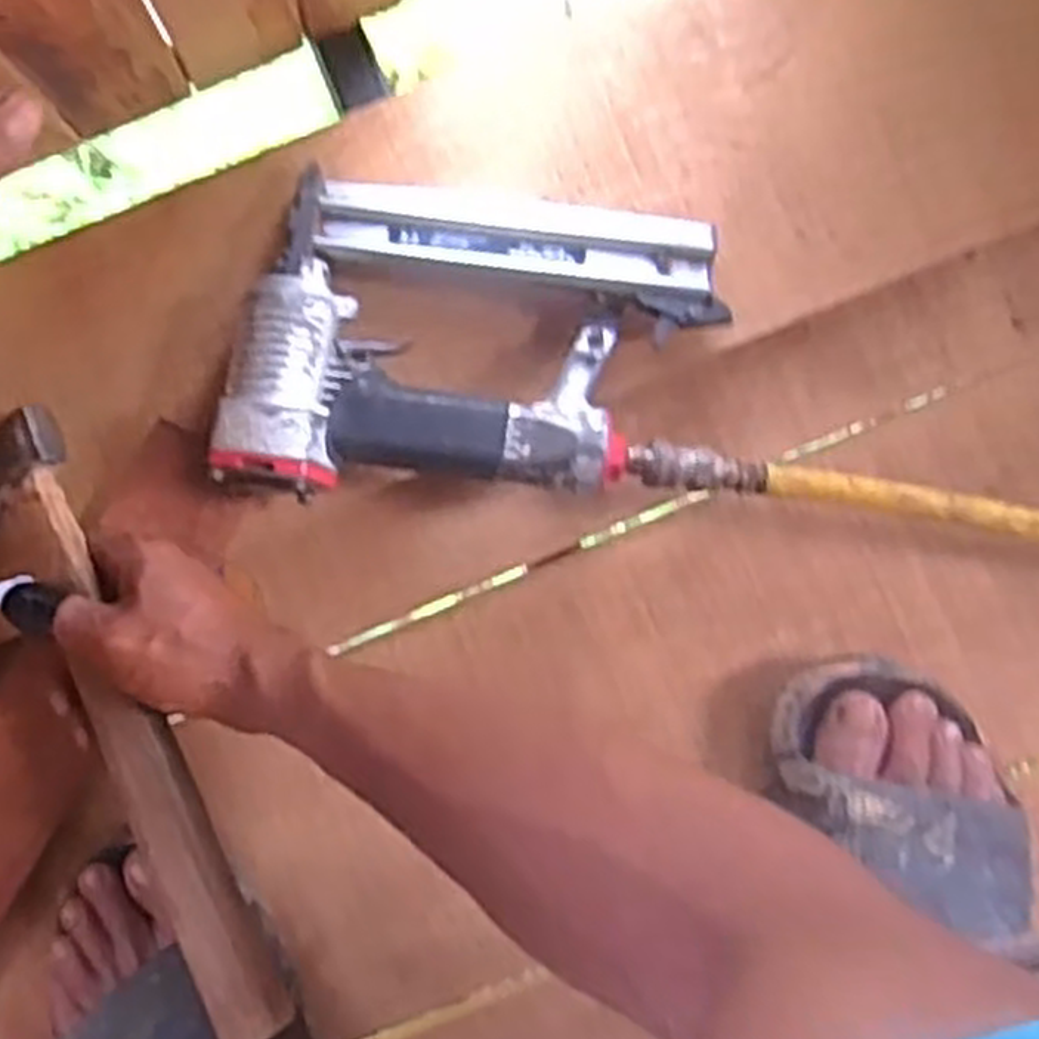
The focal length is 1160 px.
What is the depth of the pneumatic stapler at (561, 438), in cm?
58.3
